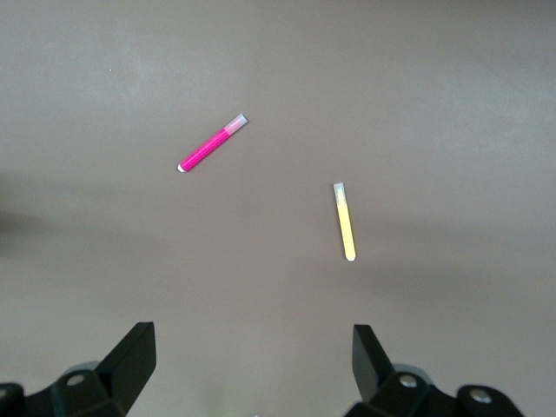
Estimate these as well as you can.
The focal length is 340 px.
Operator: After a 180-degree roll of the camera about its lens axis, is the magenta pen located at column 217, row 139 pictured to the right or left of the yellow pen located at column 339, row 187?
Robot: Right.
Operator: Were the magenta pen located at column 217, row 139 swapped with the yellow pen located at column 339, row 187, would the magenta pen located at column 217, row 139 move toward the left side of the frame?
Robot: No.
